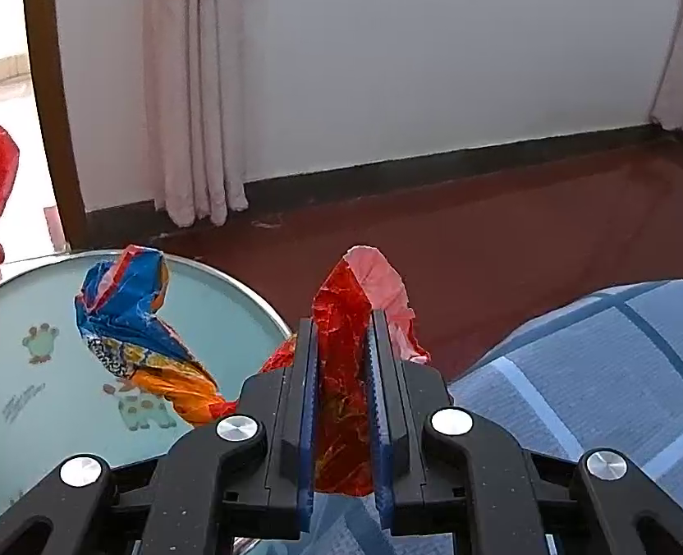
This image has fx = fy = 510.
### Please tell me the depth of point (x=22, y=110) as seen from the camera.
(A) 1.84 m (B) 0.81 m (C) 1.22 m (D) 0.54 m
A

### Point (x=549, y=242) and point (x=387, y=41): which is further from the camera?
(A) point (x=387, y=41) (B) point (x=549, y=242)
B

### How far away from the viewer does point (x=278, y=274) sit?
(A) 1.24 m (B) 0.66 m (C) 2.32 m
A

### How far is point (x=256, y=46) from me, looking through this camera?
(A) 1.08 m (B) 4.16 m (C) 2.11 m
A

